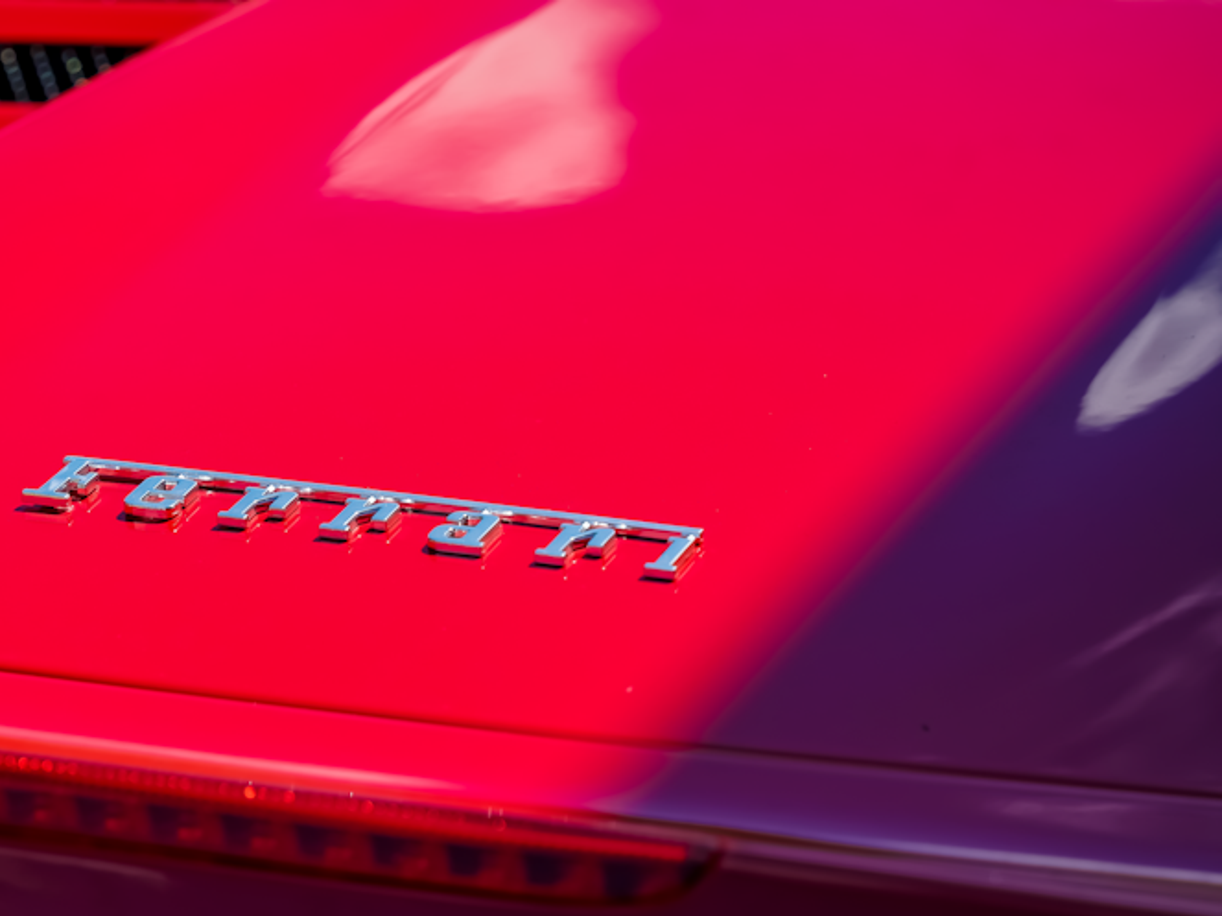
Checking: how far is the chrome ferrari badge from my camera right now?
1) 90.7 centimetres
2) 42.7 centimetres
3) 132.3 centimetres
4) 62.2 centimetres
4)
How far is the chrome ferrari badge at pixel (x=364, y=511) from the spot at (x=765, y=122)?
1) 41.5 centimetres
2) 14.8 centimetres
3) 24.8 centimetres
2)
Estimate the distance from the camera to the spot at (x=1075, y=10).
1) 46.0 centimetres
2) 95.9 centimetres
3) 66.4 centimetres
3)
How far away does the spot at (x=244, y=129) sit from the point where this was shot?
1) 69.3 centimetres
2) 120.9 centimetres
1)
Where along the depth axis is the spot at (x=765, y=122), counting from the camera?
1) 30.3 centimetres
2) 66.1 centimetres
2)
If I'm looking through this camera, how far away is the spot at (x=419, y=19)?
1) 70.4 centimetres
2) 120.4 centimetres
1)
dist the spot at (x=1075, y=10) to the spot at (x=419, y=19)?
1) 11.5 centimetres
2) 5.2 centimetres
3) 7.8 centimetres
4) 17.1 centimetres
4)
